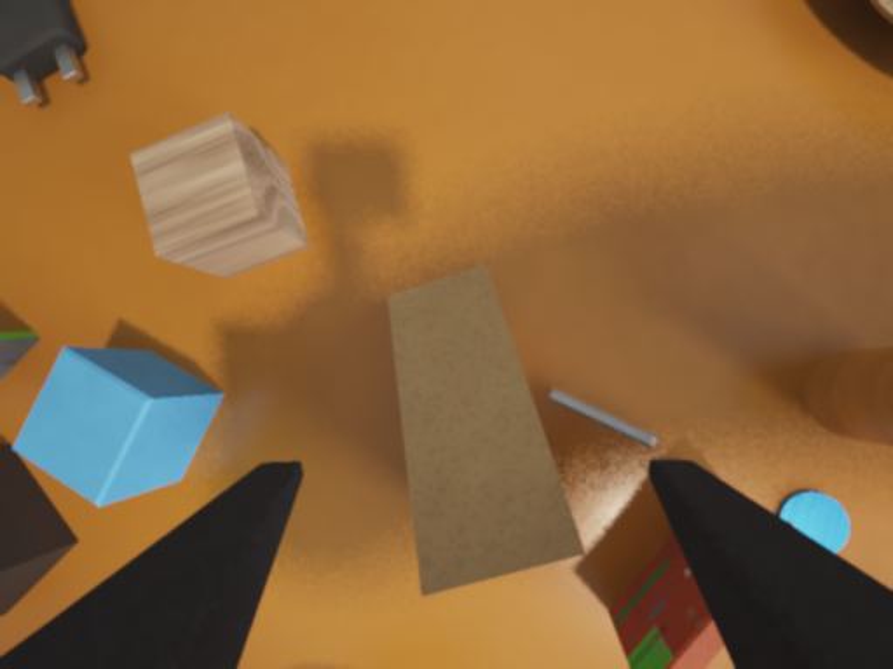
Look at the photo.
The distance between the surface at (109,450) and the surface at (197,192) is 8.8 cm.
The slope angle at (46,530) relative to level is 90°.
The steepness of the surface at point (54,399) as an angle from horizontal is 0°.
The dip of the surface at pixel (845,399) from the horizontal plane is 90°.
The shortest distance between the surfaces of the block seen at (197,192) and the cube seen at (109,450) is 4.1 cm.
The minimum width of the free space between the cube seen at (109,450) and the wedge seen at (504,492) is 7.5 cm.
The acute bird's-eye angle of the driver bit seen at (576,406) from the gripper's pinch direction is 26°.
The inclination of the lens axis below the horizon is 80°.
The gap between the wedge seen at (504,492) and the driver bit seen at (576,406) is 0.6 cm.
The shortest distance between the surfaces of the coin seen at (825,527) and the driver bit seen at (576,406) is 4.4 cm.
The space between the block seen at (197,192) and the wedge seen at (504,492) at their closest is 3.9 cm.
